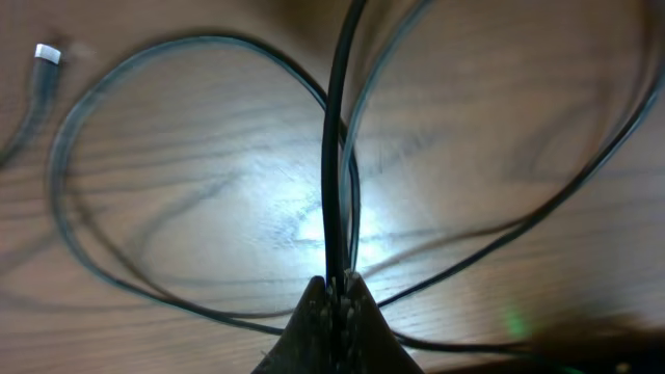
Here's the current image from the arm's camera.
Looking from the camera, how much further away is the spot at pixel (218, 330) than the spot at pixel (207, 21)?
(A) 2.0 inches
(B) 3.1 inches
(B)
Looking from the camera, how much further away is the spot at pixel (262, 251) than the spot at pixel (523, 51)?
(A) 0.9 inches
(B) 3.2 inches
(C) 1.7 inches
(D) 6.2 inches
(C)
What's the range from the camera to the spot at pixel (543, 212)?
(A) 26.4 inches
(B) 14.6 inches
(C) 8.1 inches
(C)
how far away is the spot at pixel (375, 143) from the camera in this shot
(A) 15.1 inches
(B) 7.2 inches
(B)
